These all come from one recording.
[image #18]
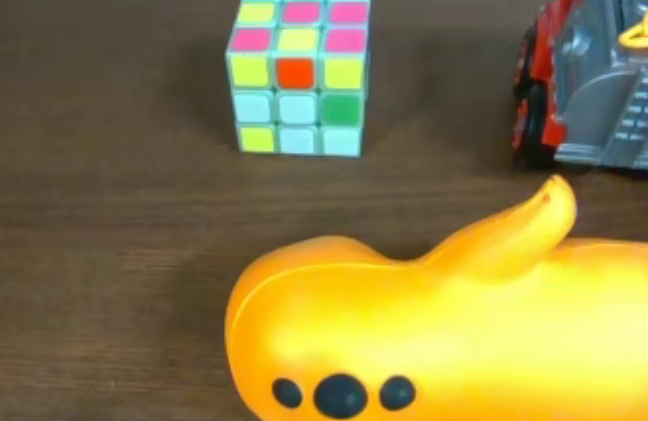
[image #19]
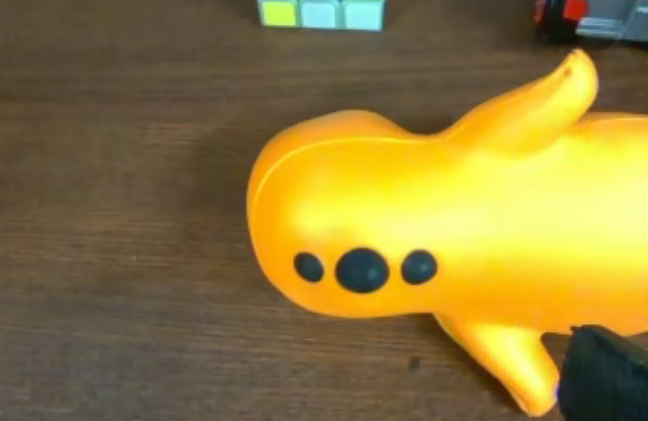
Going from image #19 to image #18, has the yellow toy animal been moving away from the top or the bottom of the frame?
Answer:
the top
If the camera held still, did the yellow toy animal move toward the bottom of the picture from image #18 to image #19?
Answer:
no
